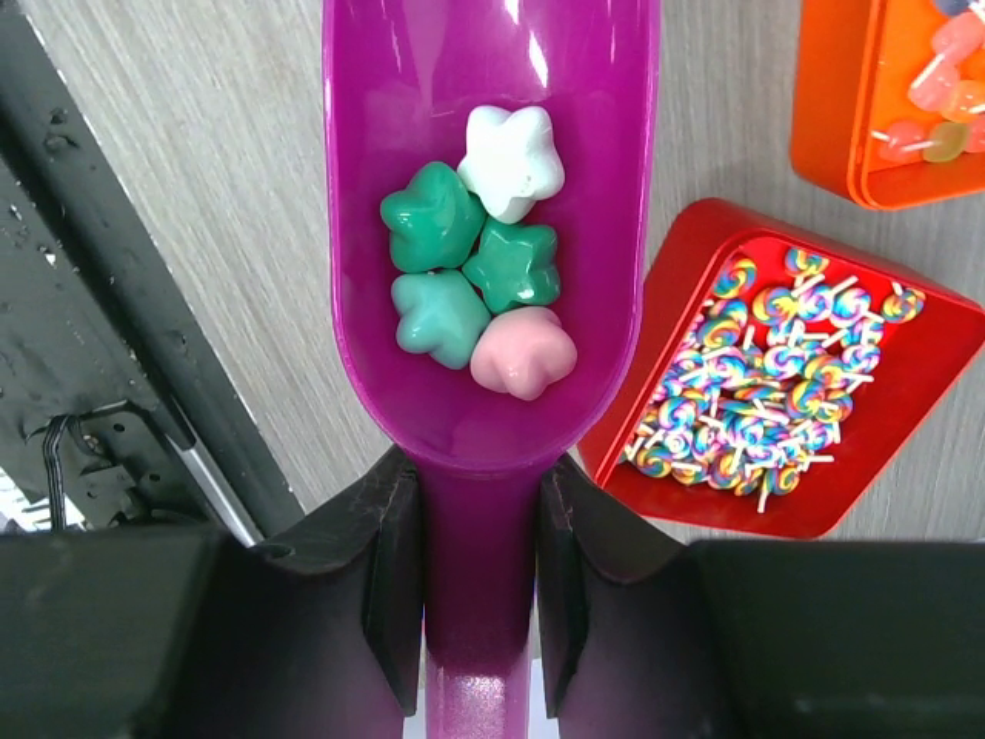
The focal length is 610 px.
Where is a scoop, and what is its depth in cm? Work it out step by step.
Position in the image: (411, 65)
Edges: (347, 369), (625, 369)
Size in the image = 625 - 347 = 278 px
True size ≈ 5.2 cm
Depth = focal length × true size / size in the image = 610 × 5.2 / 278 = 11.4 cm
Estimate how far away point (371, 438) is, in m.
0.39
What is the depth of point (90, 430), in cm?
35.3
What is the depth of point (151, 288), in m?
0.33
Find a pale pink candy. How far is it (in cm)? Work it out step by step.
Position in the image: (525, 353)
Edges: (480, 384), (559, 325)
Size in the image = √((559 - 480)² + (384 - 325)²) = 99 px
True size ≈ 2.1 cm
Depth = focal length × true size / size in the image = 610 × 2.1 / 99 = 12.9 cm
